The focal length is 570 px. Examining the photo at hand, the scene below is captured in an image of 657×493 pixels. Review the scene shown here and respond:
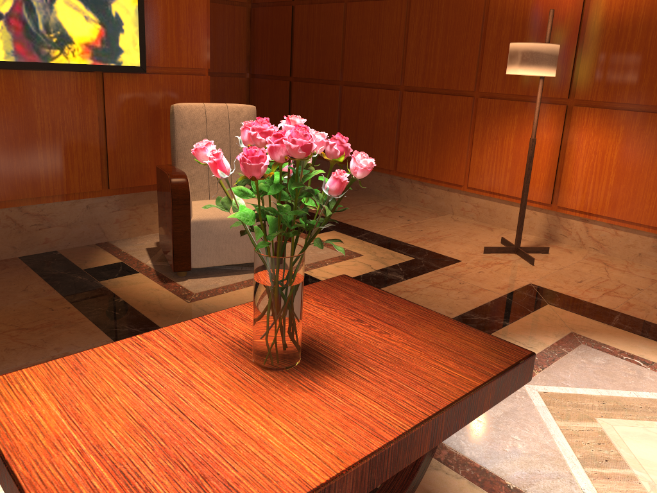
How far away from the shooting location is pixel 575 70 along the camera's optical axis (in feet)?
13.6

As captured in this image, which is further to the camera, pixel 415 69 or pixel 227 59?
pixel 227 59

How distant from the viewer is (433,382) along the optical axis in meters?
1.33

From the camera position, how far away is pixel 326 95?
6002mm

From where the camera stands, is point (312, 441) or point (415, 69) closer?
point (312, 441)

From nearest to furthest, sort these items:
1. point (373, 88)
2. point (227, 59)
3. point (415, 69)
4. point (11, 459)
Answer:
point (11, 459) → point (415, 69) → point (373, 88) → point (227, 59)

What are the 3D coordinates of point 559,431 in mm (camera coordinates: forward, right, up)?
(2067, 839, -756)

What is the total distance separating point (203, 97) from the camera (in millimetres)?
4101

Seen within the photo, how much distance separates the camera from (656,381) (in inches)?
96.5

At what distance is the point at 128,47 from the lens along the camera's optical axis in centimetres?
359

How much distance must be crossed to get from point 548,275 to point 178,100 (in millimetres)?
2770

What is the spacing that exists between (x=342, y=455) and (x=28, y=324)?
2.14 m

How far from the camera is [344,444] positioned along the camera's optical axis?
3.61 feet

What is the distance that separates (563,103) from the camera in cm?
423

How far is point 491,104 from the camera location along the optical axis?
4.63 m

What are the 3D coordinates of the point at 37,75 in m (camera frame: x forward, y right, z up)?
(3.32, -1.70, 0.87)

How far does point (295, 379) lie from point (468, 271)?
8.38 feet

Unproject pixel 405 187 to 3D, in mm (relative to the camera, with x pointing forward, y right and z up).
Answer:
(5483, 739, 347)

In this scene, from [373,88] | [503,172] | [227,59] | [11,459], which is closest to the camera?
[11,459]

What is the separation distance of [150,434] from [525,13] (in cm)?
421

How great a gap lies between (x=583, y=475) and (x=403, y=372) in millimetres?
926

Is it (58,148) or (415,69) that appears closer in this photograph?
(58,148)

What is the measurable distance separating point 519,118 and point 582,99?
494 mm
